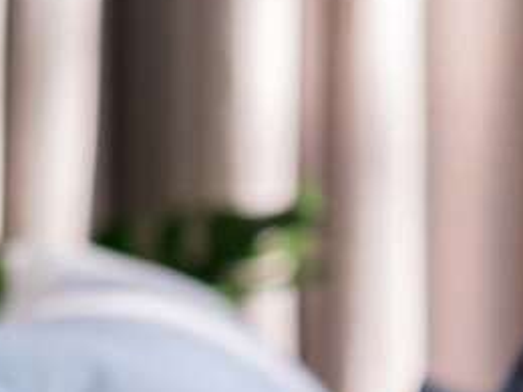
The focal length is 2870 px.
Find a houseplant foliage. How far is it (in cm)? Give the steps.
Pixel: (228, 244)
Edge pixels: (95, 242), (318, 244)
Apparent span = √((318 − 95)² + (244 − 242)²) = 223 px
Real span ≈ 31.5 cm
Distance from the camera = focal length × real span ÷ apparent span = 2870 × 31.5 ÷ 223 = 405.4 cm
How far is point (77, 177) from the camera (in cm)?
420.1
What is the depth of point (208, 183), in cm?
427.6
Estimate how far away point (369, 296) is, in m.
4.264
